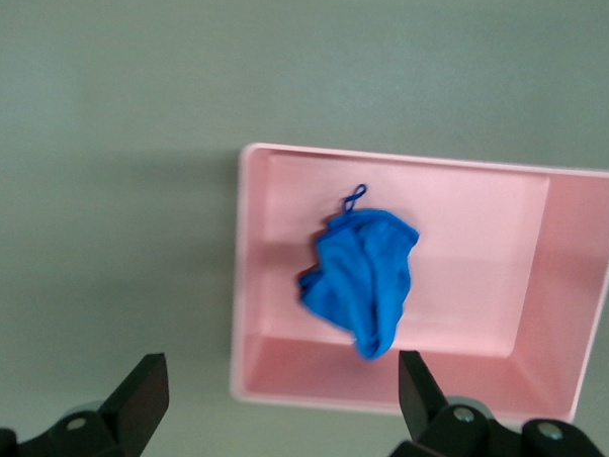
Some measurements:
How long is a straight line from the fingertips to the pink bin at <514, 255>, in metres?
~0.350 metres
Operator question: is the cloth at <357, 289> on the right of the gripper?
yes
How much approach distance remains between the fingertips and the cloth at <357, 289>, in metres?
~0.227 metres
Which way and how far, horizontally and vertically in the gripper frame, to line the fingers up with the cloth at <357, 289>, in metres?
0.062 metres right, 0.041 metres down
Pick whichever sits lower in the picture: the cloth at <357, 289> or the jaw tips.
the jaw tips
